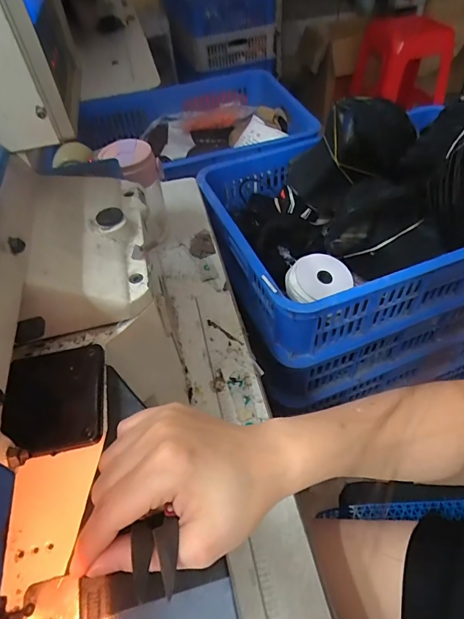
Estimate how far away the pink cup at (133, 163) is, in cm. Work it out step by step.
Opposite edges: (109, 144), (160, 181)
Real span ~ 9.2 cm
Span in the image = sqrt((160 - 109)**2 + (181 - 144)**2) = 63 px
Focal length ~ 390 px
Distance from the camera = focal length * real span / span in the image = 390 * 9.2 / 63 = 57.0 cm
